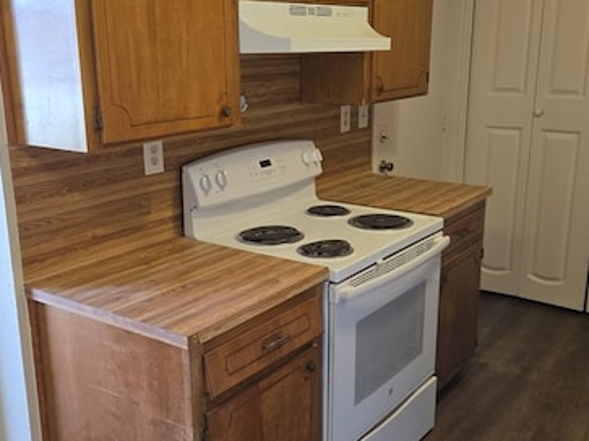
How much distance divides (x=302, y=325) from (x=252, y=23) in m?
0.84

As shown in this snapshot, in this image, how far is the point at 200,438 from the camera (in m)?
1.57

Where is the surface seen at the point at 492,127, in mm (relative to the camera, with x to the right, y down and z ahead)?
(1013, -478, 3646)

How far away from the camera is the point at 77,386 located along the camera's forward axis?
1747mm

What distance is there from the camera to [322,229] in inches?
90.9

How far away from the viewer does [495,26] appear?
3496 millimetres

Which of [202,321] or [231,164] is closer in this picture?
[202,321]

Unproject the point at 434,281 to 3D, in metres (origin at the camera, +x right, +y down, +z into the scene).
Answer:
(0.47, 0.21, 2.40)

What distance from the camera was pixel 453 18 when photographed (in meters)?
3.59

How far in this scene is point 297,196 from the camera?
262 centimetres

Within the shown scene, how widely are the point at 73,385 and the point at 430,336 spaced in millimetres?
1258

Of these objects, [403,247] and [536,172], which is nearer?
[403,247]

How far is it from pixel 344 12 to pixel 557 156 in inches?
65.1

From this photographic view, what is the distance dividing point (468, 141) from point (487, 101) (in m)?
0.24

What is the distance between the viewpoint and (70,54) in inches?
59.2

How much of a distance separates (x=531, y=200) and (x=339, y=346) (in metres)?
2.04

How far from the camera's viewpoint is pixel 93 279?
1.78 m

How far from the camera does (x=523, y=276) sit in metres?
3.75

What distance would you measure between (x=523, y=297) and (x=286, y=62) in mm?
2012

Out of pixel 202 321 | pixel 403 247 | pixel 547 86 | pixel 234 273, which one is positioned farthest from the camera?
pixel 547 86

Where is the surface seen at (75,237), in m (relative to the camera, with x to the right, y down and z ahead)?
(-0.60, 0.05, 1.91)

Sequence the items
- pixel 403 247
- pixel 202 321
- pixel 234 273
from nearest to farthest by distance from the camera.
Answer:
pixel 202 321, pixel 234 273, pixel 403 247

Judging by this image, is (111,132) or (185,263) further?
(185,263)
